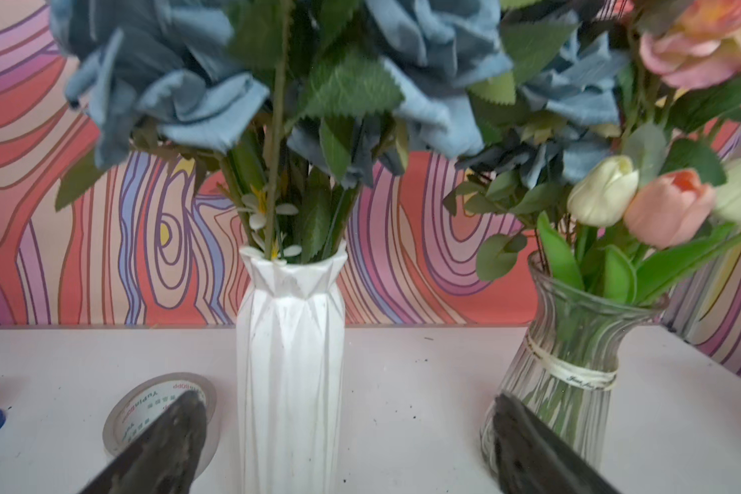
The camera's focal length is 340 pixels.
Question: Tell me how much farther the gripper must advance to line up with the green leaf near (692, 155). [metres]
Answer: 0.128 metres in the pointing direction.

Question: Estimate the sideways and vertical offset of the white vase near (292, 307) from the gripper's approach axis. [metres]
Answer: Aligning the claw with the white vase near (292, 307) in the end effector's frame takes 0.030 metres to the left and 0.047 metres down.

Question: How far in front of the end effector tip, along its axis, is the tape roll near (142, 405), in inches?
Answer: Roughly 6.5 inches.

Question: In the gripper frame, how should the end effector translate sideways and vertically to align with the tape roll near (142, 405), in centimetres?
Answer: Aligning the claw with the tape roll near (142, 405) in gripper coordinates takes 20.7 centimetres to the left and 22.9 centimetres down.

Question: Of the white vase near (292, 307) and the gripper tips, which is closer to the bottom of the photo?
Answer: The gripper tips are nearer the bottom of the photo than the white vase near (292, 307).

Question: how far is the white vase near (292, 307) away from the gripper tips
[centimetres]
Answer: 11.2 centimetres from the fingertips.

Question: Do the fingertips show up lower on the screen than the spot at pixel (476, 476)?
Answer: No.

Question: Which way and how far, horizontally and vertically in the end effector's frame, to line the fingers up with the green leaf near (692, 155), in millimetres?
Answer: The alignment correction needed for the green leaf near (692, 155) in the gripper's frame is 204 millimetres to the right and 31 millimetres up.

